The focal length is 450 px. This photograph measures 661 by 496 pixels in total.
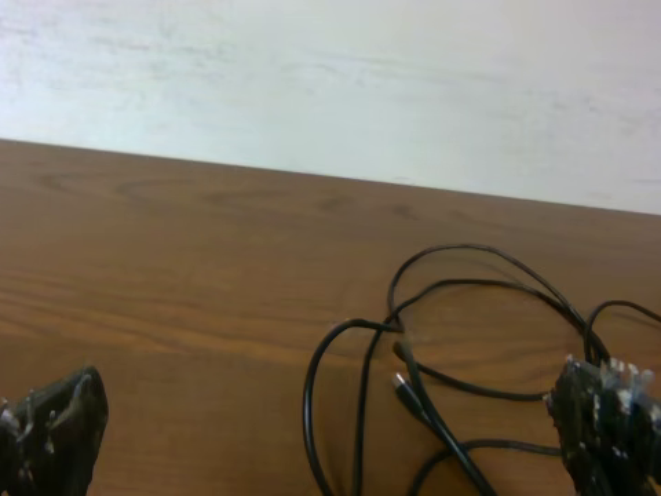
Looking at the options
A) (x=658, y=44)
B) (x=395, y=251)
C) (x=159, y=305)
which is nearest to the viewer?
(x=159, y=305)

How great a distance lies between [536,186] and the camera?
59.9 cm

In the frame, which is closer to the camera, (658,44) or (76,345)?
(76,345)

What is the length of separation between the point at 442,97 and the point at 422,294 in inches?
10.50

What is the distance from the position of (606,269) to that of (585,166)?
0.164m

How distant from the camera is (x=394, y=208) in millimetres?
550

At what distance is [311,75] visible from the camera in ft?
1.750

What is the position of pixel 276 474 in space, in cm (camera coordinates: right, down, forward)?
(-3.1, 12.8, 25.2)

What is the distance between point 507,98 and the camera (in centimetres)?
54.1

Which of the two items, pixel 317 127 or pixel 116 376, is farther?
pixel 317 127

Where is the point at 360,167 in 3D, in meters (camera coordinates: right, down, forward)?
(0.039, -0.107, 0.593)

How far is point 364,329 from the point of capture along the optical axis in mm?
362

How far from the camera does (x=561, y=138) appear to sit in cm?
56.5

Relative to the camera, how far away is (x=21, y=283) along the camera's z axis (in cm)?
35.7

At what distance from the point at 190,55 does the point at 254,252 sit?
268 mm

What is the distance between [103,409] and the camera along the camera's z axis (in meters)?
0.094

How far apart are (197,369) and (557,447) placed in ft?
0.797

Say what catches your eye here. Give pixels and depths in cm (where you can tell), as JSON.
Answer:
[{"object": "black cable", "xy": [362, 387]}, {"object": "pale wall", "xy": [325, 69], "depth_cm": 53.0}]
